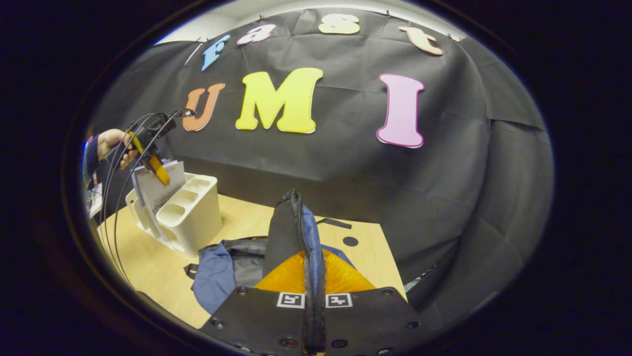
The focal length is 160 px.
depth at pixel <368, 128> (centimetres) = 46.7
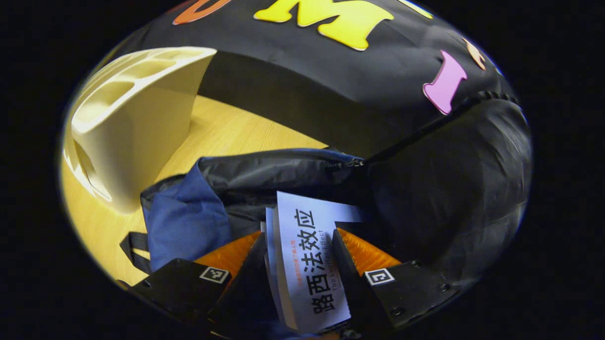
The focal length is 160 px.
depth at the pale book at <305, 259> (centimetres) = 10.9
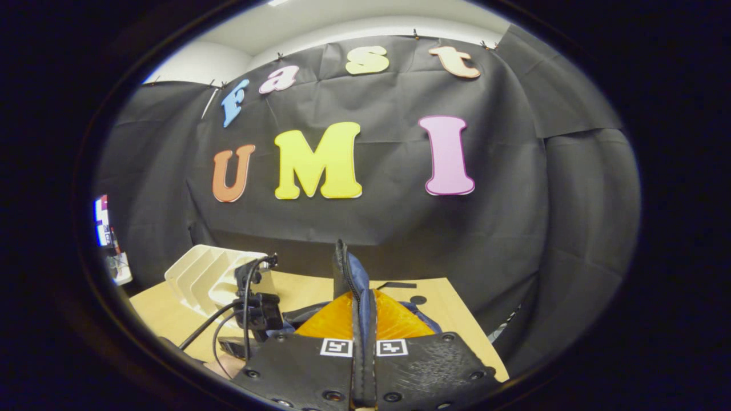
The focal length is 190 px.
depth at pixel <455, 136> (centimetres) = 49.5
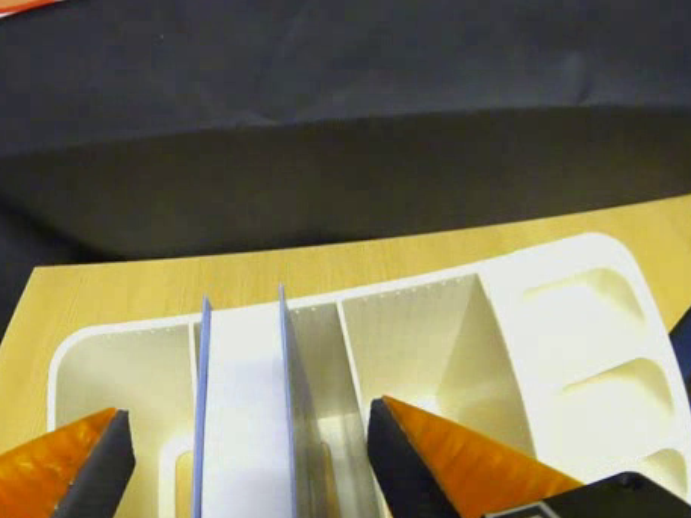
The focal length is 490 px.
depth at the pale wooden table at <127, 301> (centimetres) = 47.4
